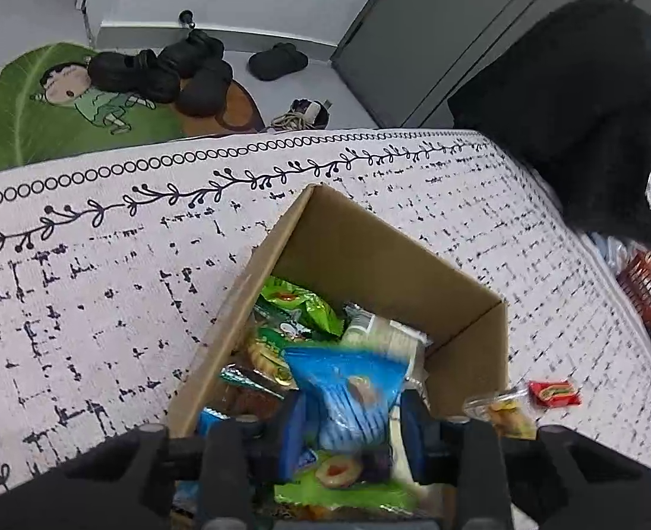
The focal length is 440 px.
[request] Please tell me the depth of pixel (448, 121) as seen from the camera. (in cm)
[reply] That's 132.3 cm.
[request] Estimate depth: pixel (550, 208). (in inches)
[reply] Somewhere near 25.1 in.
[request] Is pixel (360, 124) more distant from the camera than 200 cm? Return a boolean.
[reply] False
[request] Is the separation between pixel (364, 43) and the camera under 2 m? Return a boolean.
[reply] True
